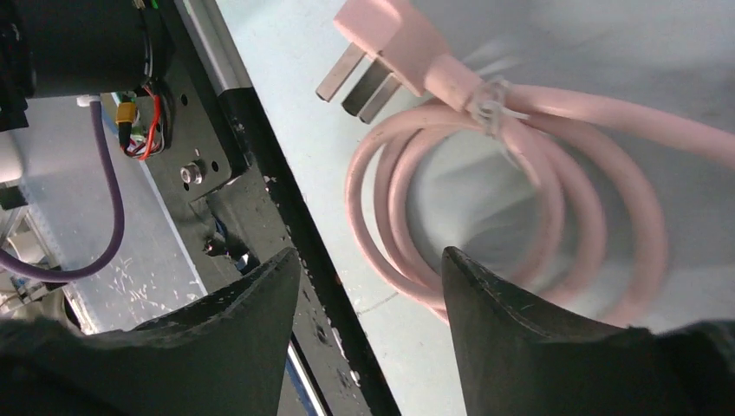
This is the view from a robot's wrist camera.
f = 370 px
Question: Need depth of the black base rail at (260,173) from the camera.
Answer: 20.3cm from the camera.

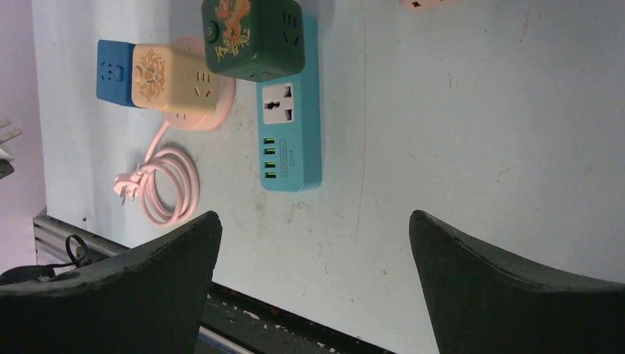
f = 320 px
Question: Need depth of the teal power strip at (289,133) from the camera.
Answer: 27.6cm from the camera.

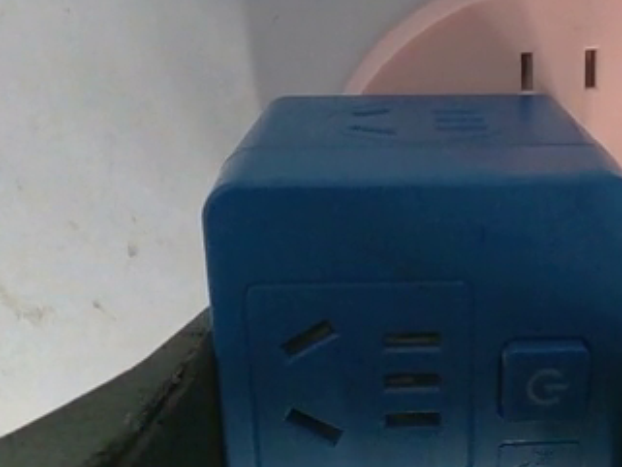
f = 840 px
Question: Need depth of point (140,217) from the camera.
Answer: 20.5cm from the camera.

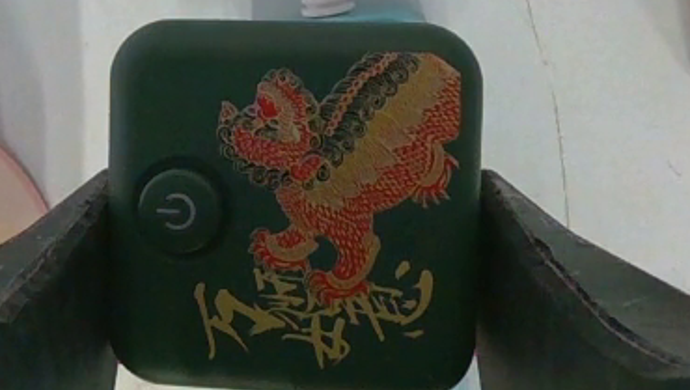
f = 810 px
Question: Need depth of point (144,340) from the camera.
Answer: 12.2cm from the camera.

